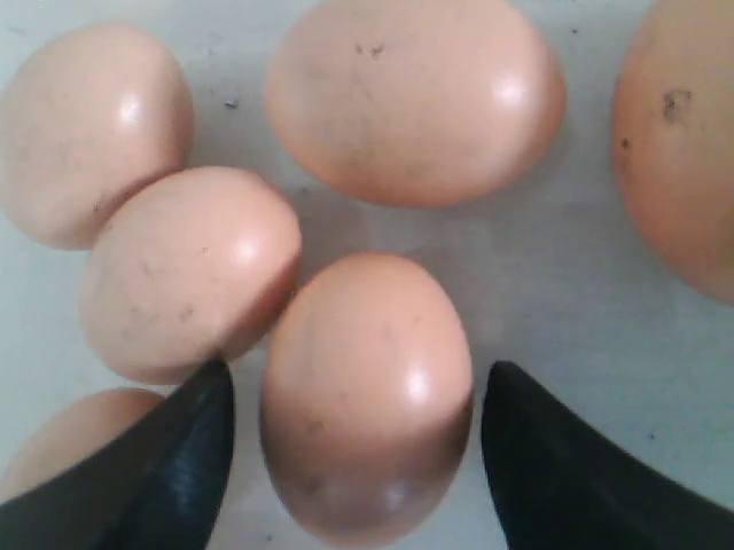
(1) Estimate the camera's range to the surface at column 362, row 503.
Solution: 9.5 centimeters
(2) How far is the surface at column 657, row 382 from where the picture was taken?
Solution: 11.7 centimeters
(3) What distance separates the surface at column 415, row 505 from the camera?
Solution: 9.8 centimeters
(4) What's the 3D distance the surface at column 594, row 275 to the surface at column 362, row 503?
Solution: 6.7 centimeters
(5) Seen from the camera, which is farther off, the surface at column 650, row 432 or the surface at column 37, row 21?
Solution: the surface at column 37, row 21
